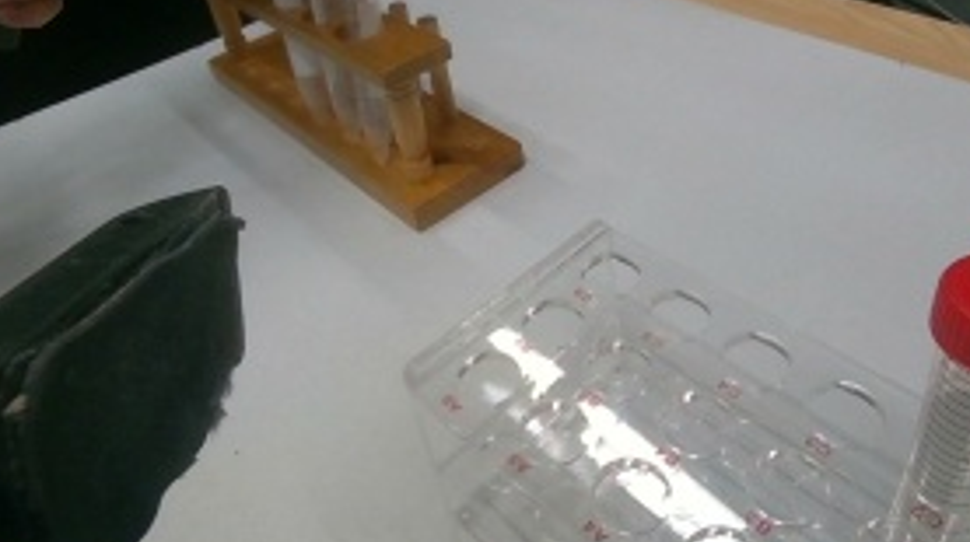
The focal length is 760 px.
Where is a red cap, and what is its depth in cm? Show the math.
Location: (961, 295)
Edge pixels: (952, 358), (969, 258)
Span in the image = √((969 - 952)² + (358 - 258)²) = 101 px
Physical span ≈ 1.8 cm
Depth = focal length × physical span / span in the image = 760 × 1.8 / 101 = 13.5 cm
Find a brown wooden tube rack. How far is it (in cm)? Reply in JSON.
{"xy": [453, 159], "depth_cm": 37.4}
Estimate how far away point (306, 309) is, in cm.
32.3
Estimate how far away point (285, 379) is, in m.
0.295
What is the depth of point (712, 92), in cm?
41.8
